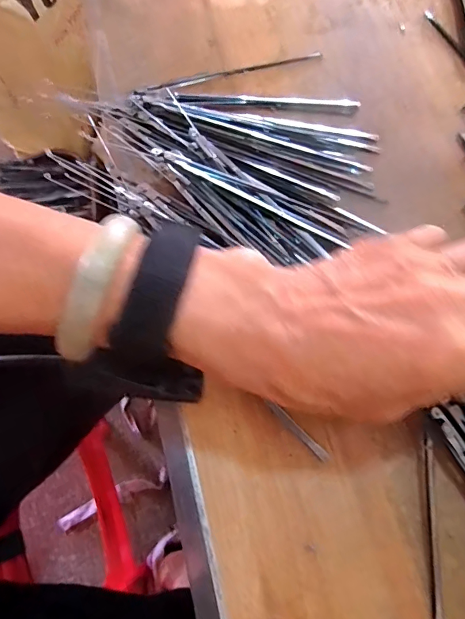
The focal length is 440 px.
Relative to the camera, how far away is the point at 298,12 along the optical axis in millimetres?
388

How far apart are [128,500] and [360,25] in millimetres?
794

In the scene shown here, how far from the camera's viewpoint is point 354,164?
1.120 ft

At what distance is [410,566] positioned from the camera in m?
0.26

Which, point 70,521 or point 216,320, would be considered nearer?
point 216,320

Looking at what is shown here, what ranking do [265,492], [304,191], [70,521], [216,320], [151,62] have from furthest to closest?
[70,521], [151,62], [304,191], [265,492], [216,320]

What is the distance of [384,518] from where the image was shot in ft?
0.88

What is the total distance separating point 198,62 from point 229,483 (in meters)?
0.33

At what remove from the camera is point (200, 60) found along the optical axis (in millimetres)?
367

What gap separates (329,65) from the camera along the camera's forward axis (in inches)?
14.53

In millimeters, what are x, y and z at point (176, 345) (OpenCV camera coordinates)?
(-23, 14, 185)

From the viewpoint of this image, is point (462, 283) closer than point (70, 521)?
Yes

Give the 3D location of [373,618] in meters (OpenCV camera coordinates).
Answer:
(0.074, 0.163, 0.255)

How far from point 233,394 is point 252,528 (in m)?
0.07

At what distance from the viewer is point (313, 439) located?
27.9cm

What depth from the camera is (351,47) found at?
0.38m

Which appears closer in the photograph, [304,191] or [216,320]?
[216,320]

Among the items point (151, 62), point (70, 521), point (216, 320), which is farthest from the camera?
point (70, 521)

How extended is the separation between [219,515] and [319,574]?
0.06 m

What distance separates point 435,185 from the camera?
337 millimetres

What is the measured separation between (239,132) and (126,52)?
0.448ft

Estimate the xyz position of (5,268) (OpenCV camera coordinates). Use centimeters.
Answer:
(-9.1, -1.7, 17.5)

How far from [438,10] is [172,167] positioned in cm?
30.5
